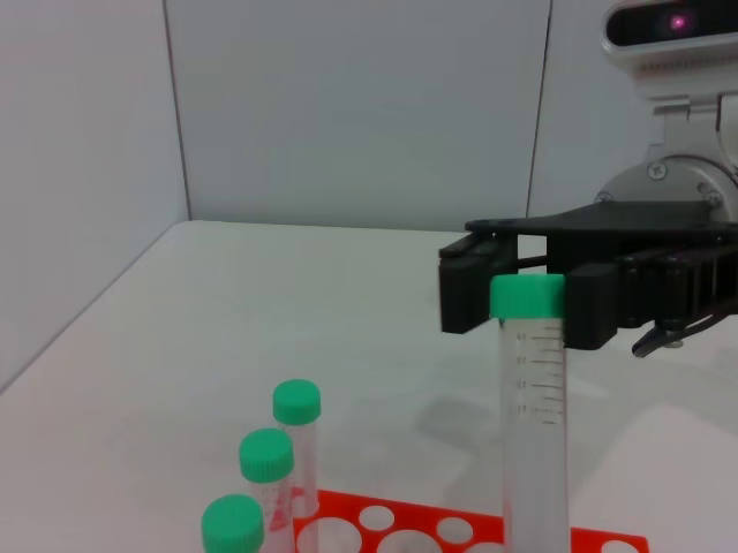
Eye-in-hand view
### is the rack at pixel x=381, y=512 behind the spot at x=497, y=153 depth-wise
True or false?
false

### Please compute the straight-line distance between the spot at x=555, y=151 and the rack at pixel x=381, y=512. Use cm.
about 50.7 cm

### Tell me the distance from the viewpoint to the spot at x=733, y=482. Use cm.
about 42.7 cm

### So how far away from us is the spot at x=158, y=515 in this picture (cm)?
about 39.2 cm

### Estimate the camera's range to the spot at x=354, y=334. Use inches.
about 22.4 in

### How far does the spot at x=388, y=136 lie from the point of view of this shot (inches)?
about 29.0 in

